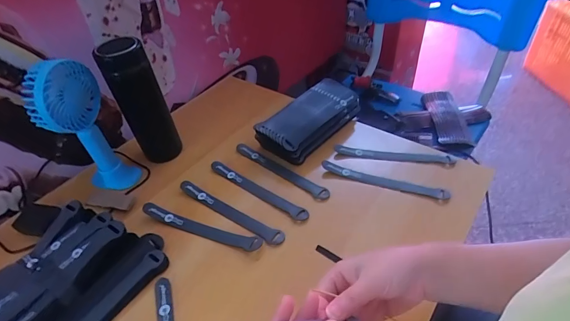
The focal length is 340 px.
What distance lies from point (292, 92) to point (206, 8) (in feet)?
1.966

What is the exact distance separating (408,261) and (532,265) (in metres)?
0.145

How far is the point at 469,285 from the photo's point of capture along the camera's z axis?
13.18 inches

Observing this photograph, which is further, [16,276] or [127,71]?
[127,71]

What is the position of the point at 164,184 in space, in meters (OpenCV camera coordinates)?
(-0.211, 0.042, 0.596)

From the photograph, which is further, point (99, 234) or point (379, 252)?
point (99, 234)

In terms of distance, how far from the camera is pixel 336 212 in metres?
0.547

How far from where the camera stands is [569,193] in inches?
58.03

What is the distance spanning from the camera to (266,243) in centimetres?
47.9

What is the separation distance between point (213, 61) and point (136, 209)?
0.516 metres

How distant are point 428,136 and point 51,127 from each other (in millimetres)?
747

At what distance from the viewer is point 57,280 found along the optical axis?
0.439m

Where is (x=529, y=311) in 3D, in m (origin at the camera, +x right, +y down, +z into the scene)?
(0.171, 0.106, 0.235)

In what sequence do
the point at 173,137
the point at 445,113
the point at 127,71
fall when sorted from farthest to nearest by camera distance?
the point at 445,113, the point at 173,137, the point at 127,71

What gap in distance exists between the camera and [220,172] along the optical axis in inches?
23.69

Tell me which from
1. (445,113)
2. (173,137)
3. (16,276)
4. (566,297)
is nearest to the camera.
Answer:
(566,297)

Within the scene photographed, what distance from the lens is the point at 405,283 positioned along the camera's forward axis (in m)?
0.320

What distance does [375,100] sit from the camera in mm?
993

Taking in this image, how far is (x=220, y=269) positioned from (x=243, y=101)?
1.416 feet

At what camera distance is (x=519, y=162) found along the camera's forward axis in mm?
1641

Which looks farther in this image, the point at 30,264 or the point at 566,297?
the point at 30,264

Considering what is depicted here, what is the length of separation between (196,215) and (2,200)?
1.197 ft

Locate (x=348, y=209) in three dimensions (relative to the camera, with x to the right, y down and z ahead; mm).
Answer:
(104, 79, 549)
